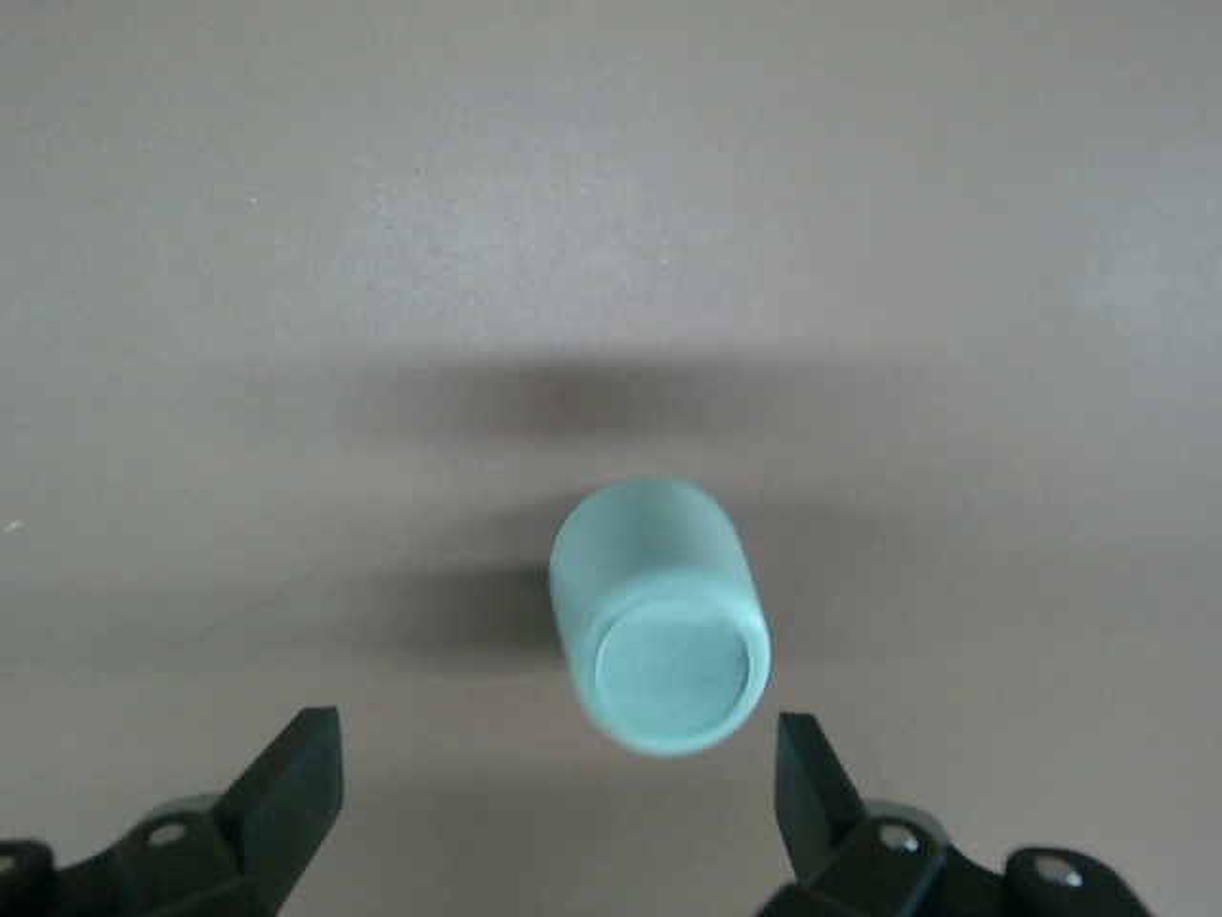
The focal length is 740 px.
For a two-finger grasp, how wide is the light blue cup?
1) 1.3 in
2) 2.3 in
2)
